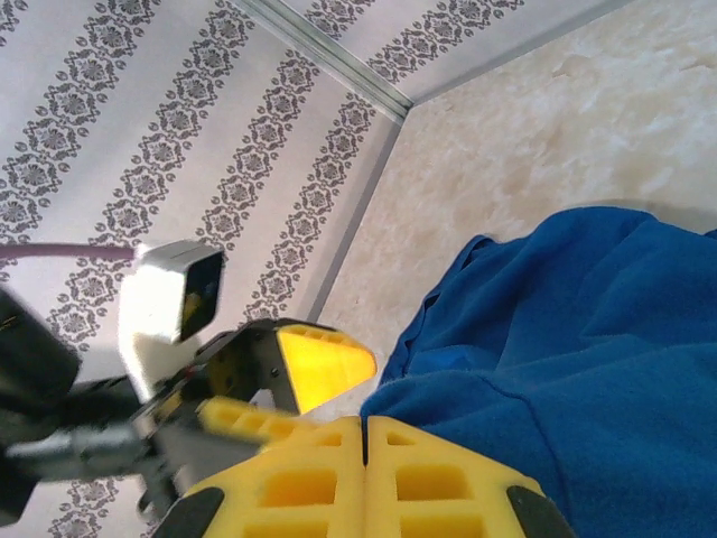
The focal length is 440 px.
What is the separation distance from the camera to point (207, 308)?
0.773 feet

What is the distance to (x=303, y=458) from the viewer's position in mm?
72

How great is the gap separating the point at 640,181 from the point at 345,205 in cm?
57.0

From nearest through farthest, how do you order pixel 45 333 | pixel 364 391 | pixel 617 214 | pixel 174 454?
pixel 174 454 → pixel 45 333 → pixel 617 214 → pixel 364 391

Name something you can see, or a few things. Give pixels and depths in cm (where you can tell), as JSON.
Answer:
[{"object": "patterned wall", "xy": [136, 135], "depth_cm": 68.9}, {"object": "t-shirt", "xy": [583, 371]}]

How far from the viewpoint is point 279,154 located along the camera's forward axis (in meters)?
0.795

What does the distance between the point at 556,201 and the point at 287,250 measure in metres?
0.509

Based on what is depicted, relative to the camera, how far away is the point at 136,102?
686 millimetres

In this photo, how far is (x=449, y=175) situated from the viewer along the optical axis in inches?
23.67

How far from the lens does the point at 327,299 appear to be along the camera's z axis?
2.502 ft

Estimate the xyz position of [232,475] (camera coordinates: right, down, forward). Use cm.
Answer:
(-1.9, 3.1, 6.7)

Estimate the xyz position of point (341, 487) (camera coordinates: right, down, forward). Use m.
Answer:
(-0.003, 0.031, 0.065)

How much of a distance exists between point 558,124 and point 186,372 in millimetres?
430

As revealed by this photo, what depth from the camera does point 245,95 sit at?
761 millimetres

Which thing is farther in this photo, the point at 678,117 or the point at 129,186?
the point at 129,186

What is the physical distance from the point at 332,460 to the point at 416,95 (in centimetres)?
86.1

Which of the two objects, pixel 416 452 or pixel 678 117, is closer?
pixel 416 452

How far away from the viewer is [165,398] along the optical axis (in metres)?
0.213
